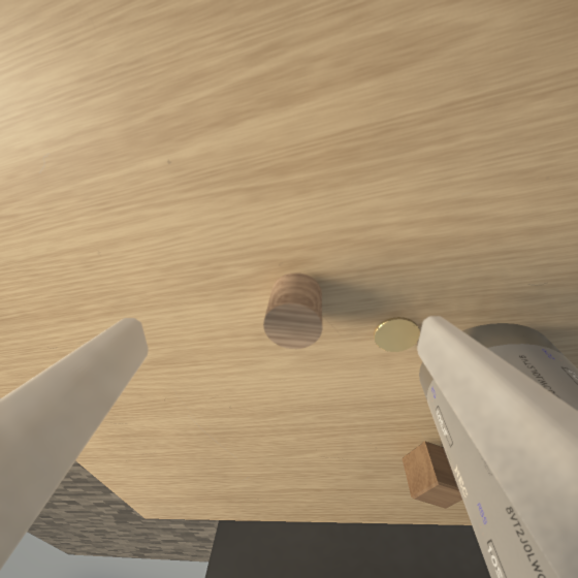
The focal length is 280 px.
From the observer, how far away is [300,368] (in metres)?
0.17

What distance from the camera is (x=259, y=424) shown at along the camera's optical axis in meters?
0.21

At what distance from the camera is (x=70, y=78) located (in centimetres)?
10.2

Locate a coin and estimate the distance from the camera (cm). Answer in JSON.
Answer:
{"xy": [396, 334], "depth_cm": 14.9}

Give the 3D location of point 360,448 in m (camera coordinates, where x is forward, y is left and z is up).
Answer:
(0.215, -0.055, -0.122)

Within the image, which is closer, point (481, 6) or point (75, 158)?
point (481, 6)

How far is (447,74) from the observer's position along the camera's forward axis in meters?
0.09

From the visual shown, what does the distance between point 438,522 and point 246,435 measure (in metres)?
0.22

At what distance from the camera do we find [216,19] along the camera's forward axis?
8.9 centimetres

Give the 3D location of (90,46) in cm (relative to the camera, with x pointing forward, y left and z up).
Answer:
(9.6, 6.8, 8.3)

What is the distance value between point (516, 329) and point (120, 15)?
203 millimetres

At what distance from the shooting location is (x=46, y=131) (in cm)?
11.2

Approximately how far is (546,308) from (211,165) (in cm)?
16.7

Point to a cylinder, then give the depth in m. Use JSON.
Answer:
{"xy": [294, 312], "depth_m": 0.117}

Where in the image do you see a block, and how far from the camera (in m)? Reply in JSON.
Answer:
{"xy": [430, 476], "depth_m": 0.185}

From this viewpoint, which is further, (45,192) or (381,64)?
(45,192)

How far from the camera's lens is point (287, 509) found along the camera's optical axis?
28.9 cm

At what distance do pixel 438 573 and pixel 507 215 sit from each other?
0.53 meters

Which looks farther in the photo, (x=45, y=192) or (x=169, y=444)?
(x=169, y=444)

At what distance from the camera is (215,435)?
0.22 meters
